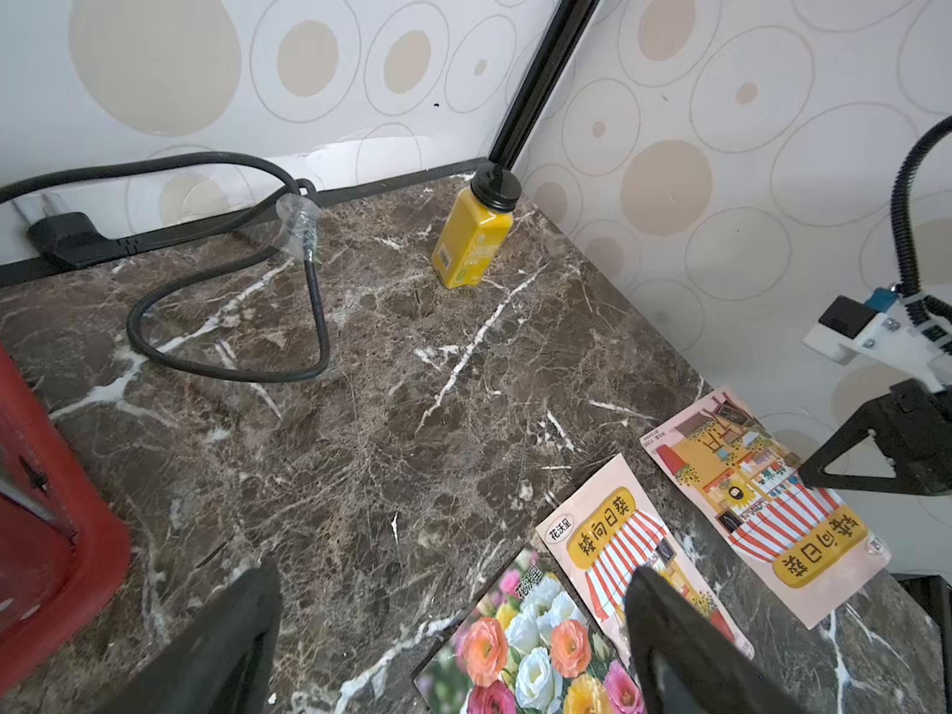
1. Before I do anything, I need to know how wide the yellow bottle at 478,224 is. In mm, please.
around 52 millimetres
2. Compute the depth of the yellow bottle at 478,224 in camera coordinates. In mm, please.
around 343 millimetres
